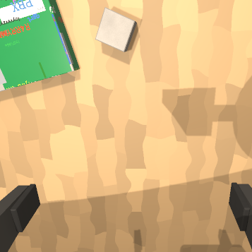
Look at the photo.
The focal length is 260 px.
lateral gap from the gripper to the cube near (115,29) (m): 0.04 left
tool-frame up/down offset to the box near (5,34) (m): 0.06 up
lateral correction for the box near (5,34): left
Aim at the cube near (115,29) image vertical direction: up
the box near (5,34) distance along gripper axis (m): 0.27
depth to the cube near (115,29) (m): 0.33
